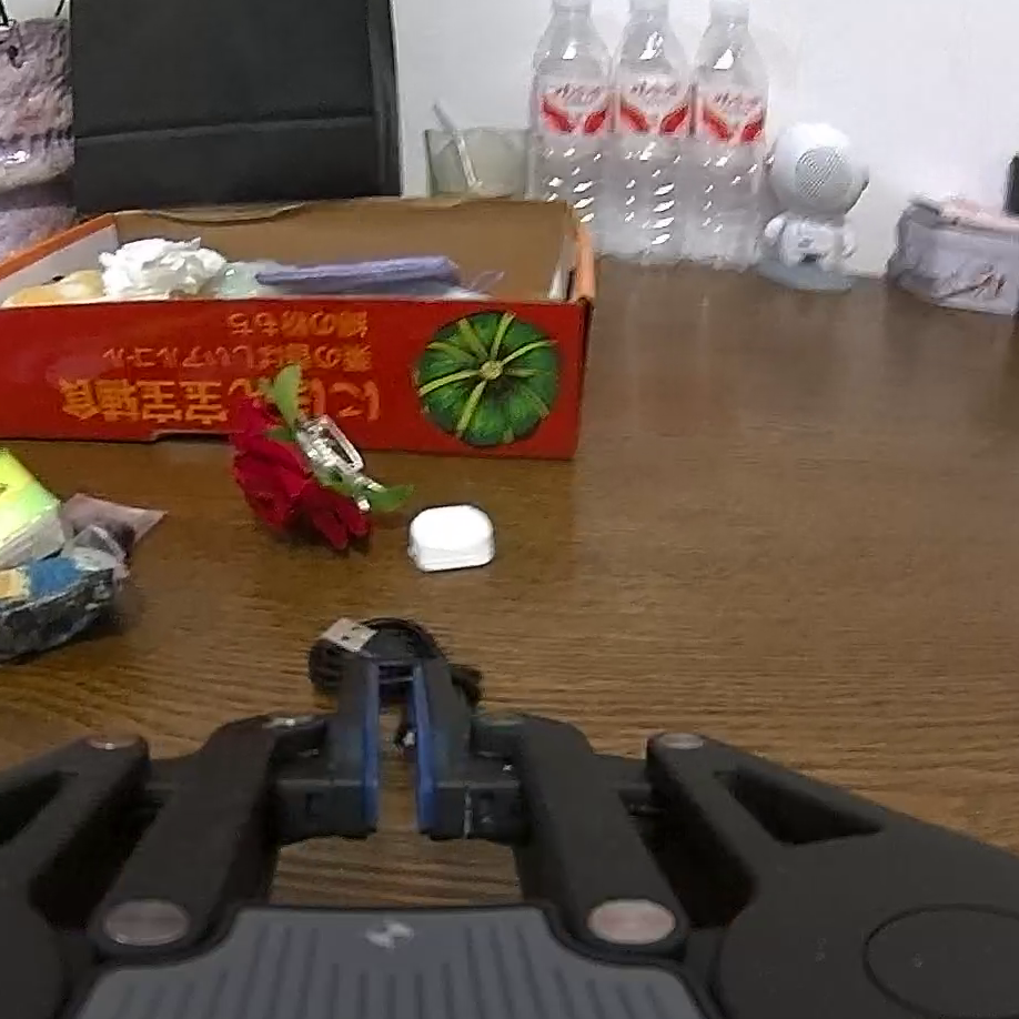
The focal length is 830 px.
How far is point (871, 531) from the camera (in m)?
0.29
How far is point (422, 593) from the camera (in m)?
0.27
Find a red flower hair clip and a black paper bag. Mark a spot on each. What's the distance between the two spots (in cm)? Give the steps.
Red flower hair clip: at (300, 473), depth ≈ 27.5 cm
Black paper bag: at (232, 52), depth ≈ 55.7 cm
Offset across the image ≈ 33.5 cm
Depth offset = 55.7 - 27.5 = 28.2 cm
Distance = √(offset across the image² + depth offset²) = √(33.5² + 28.2²) = 43.8 cm
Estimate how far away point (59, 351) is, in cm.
36.1
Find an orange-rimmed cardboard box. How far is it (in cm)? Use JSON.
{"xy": [404, 373], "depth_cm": 33.9}
